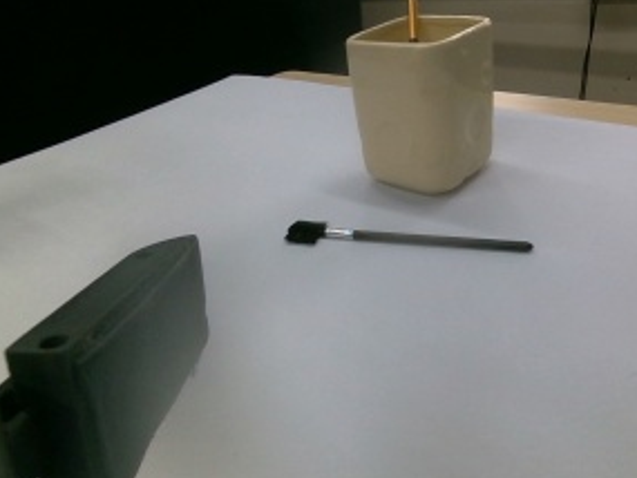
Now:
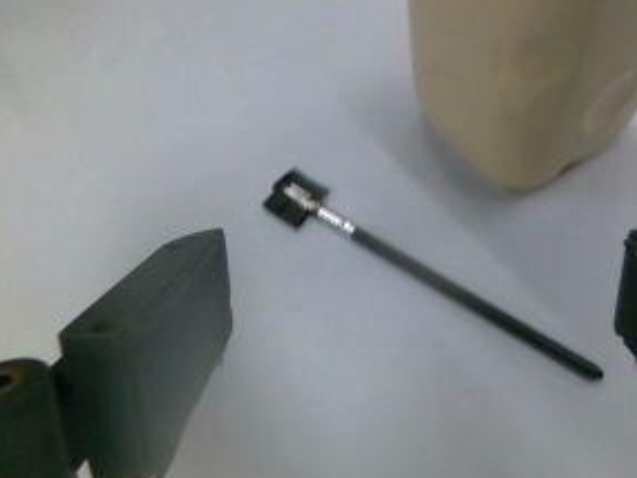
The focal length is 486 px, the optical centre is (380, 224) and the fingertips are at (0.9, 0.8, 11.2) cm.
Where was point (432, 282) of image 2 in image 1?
[414, 241]
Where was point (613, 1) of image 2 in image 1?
[454, 57]
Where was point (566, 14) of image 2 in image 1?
[436, 64]
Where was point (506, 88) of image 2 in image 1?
[421, 118]
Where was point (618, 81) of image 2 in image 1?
[474, 107]
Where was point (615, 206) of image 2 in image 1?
[505, 191]
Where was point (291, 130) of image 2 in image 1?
[286, 206]
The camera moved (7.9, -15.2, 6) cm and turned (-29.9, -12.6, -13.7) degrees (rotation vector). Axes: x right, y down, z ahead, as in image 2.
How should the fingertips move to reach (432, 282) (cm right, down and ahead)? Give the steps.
Same point in image 1: (414, 241)
Lens distortion: small
With the camera's turn undone = (414, 241) rotated by (29.9, 12.6, 13.7) degrees = (567, -13)
Shift in y = -13 - 282 = -295 px
Pixels from centre = -13 - 224 = -237 px
Depth = (focal length * move down - pixels from centre * move ahead) / shift = (486 * (-15.2) - (-237) * 6) / (-295) = (-7387.2 - (-1422)) / (-295) = -5965.2 / (-295) = 20.2 cm
Right of the camera = (x - centre x) * depth / focal length = (432 - 380) * 20.2 / 486 = 2.2 cm
Down from the camera = (y - centre y) * depth / focal length = (282 - 224) * 20.2 / 486 = 2.4 cm
Offset = (right, down, depth) - fingertips = (2.2, 2.4, 20.2) - (0.9, 0.8, 11.2) = (1.3, 1.6, 9.0) cm
Between the fingers? no
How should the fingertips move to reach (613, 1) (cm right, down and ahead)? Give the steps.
Same point in image 1: (454, 57)
Lens distortion: small
With the camera's turn undone = (454, 57) rotated by (29.9, 12.6, 13.7) degrees = (733, -311)
Shift in y = -311 - 1 = -312 px
Pixels from centre = -311 - 224 = -535 px
Depth = (focal length * move down - pixels from centre * move ahead) / shift = (486 * (-15.2) - (-535) * 6) / (-312) = (-7387.2 - (-3210)) / (-312) = -4177.2 / (-312) = 13.4 cm
Right of the camera = (x - centre x) * depth / focal length = (613 - 380) * 13.4 / 486 = 6.4 cm
Down from the camera = (y - centre y) * depth / focal length = (1 - 224) * 13.4 / 486 = -6.1 cm
Offset = (right, down, depth) - fingertips = (6.4, -6.1, 13.4) - (0.9, 0.8, 11.2) = (5.5, -6.9, 2.2) cm
Between the fingers? no
